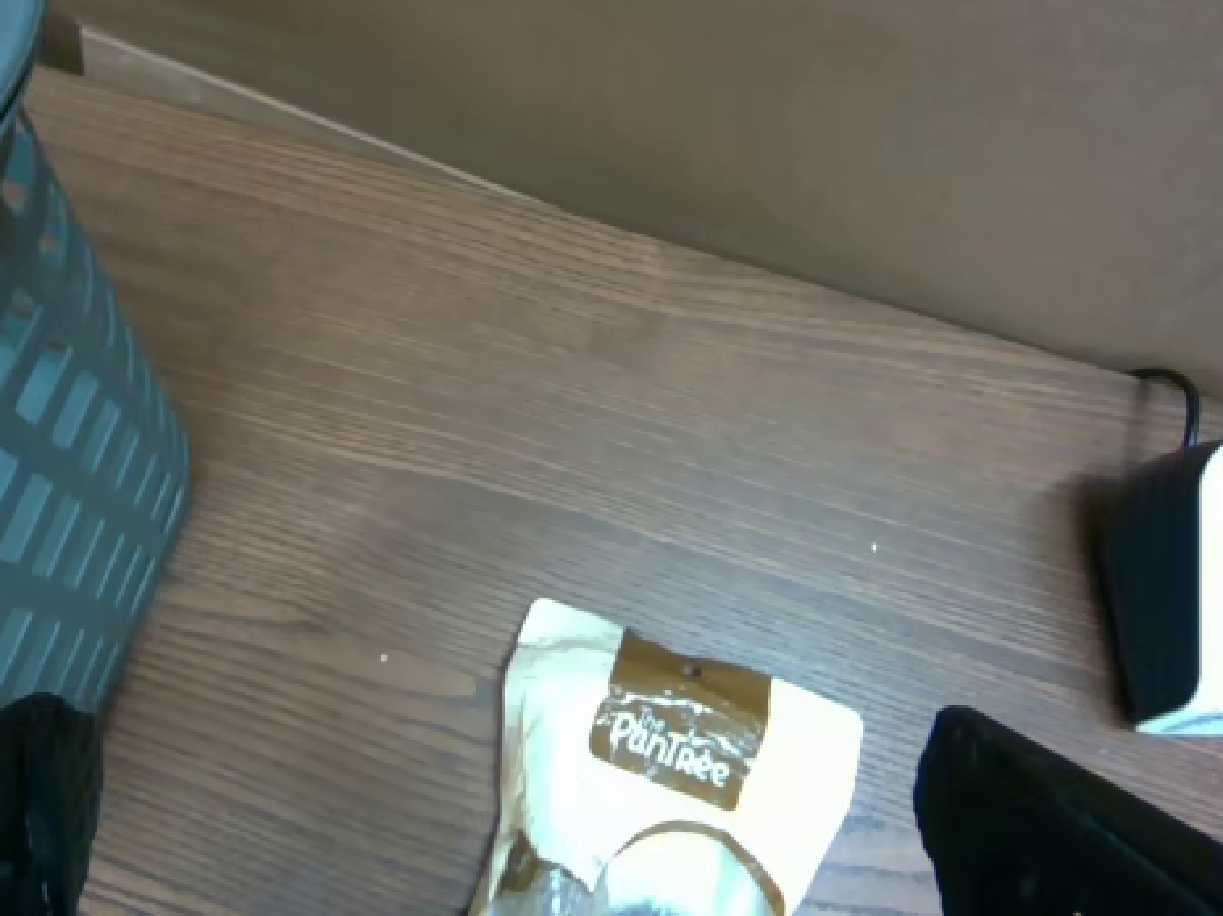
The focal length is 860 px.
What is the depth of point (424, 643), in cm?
39.3
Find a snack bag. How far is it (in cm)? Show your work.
Location: (682, 762)
Edges: (502, 756), (848, 806)
Span in pixels = √((848 − 502)² + (806 − 756)²) = 350 px
True span ≈ 14.9 cm
Depth = focal length × true span ÷ span in pixels = 860 × 14.9 ÷ 350 = 36.6 cm
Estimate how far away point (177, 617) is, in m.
0.396
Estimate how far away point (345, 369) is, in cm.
44.3
